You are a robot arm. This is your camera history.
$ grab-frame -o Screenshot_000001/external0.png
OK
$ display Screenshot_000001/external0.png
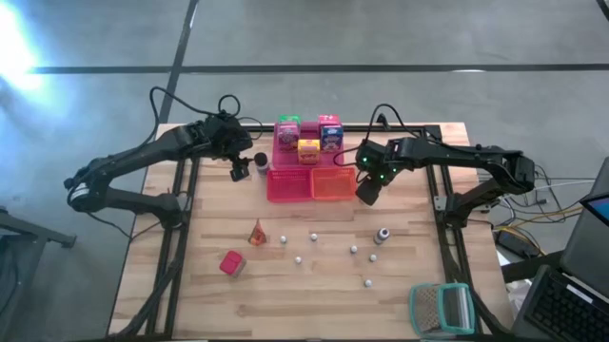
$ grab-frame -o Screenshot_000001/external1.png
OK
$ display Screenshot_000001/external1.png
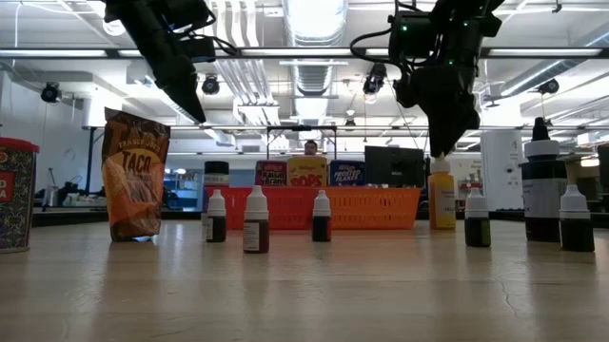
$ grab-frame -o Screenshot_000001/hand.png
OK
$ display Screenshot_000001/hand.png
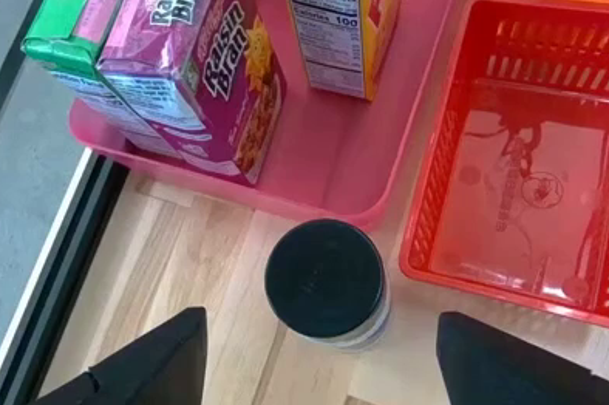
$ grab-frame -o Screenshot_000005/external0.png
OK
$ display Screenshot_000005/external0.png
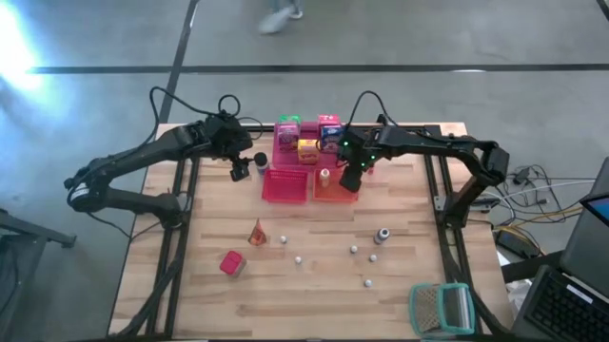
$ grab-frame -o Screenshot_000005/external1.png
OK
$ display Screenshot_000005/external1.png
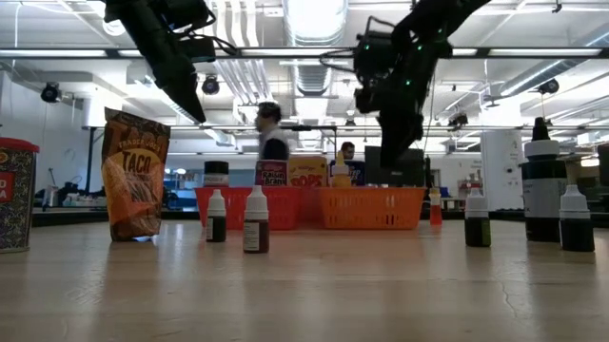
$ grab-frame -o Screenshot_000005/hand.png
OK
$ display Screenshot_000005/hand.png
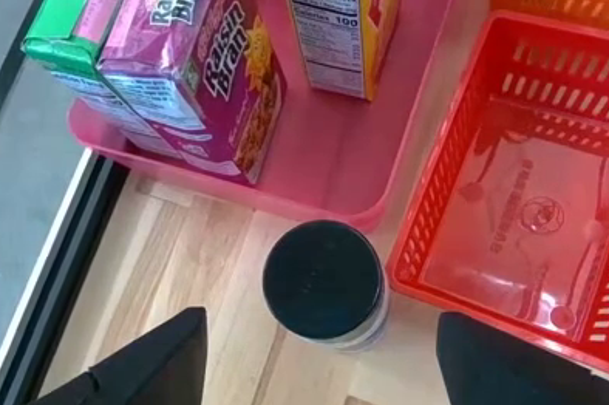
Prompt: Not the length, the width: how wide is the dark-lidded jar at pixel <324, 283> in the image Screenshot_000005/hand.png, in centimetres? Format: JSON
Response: {"value_cm": 4.6}

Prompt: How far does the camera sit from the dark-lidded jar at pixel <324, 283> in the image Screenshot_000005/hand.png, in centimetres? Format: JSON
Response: {"value_cm": 18.2}

